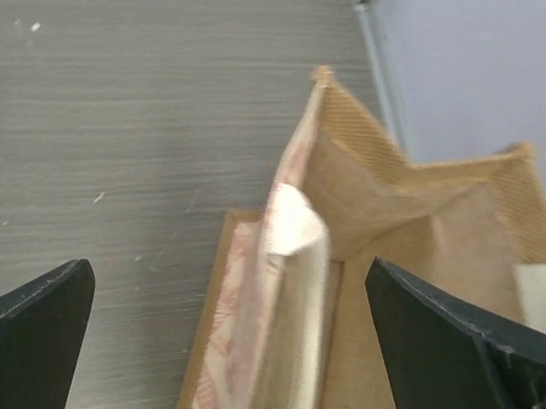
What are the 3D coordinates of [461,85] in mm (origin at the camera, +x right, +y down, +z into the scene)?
(206, -131, 541)

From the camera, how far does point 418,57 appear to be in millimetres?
608

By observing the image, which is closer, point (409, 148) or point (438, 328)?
point (438, 328)

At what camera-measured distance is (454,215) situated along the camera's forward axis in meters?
0.320

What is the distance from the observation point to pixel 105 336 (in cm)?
41.5

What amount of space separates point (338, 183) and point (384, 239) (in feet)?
0.438

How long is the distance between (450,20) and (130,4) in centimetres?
36.4

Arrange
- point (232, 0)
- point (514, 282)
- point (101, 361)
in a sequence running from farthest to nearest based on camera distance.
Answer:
1. point (232, 0)
2. point (101, 361)
3. point (514, 282)

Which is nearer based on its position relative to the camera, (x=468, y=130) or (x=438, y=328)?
(x=438, y=328)

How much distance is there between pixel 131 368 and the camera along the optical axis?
412 millimetres

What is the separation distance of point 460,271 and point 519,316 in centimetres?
4.7

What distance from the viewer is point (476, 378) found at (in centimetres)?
8.6

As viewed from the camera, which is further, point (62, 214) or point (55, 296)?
point (62, 214)

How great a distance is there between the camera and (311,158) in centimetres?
29.6

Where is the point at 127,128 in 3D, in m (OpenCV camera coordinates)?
(-0.153, -0.080, 0.490)

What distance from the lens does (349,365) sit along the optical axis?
17.06 inches

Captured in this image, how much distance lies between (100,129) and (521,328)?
0.459 m

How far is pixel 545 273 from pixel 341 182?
0.122m

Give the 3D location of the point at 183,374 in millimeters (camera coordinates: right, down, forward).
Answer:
(-81, 154, 423)

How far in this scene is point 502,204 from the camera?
290 mm

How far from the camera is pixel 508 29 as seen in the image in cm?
47.8

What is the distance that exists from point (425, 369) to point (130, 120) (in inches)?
17.51

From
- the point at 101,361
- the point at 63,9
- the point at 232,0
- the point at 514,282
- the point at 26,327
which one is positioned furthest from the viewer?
the point at 232,0
